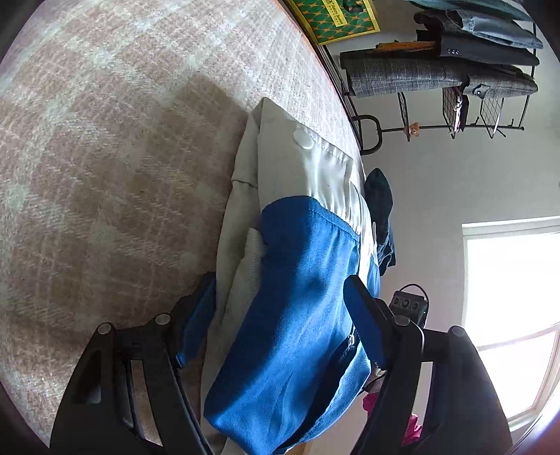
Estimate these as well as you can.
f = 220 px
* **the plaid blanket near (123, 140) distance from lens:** 7.6 cm
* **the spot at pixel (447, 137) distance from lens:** 126.4 cm
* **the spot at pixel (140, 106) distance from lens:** 8.1 cm
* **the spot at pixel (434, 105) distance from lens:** 108.1 cm
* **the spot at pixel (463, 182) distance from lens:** 114.6 cm
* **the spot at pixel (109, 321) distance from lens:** 6.5 cm
